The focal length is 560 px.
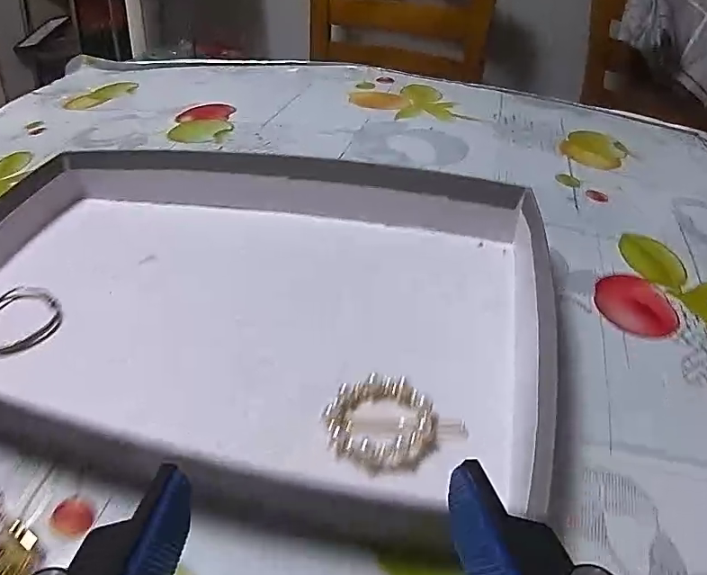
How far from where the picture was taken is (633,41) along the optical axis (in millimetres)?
886

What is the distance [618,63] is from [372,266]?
97.3 cm

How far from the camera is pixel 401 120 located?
1.501ft

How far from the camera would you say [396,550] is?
16.3 centimetres

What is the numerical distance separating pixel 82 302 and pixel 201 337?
0.073 m

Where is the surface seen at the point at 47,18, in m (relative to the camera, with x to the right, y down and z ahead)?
(-1.431, -1.341, 2.146)

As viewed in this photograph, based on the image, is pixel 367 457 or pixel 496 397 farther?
pixel 496 397

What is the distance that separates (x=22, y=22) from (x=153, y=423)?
2.725 meters

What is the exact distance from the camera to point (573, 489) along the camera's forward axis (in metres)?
0.182

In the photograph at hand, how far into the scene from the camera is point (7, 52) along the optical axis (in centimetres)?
204.8

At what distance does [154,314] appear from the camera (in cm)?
24.8

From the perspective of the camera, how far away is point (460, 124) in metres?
0.457

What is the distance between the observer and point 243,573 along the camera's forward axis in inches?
6.09

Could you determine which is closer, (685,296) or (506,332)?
(506,332)

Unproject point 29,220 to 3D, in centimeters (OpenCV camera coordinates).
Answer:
(-20.1, -4.6, 30.2)

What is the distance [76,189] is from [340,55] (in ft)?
3.210
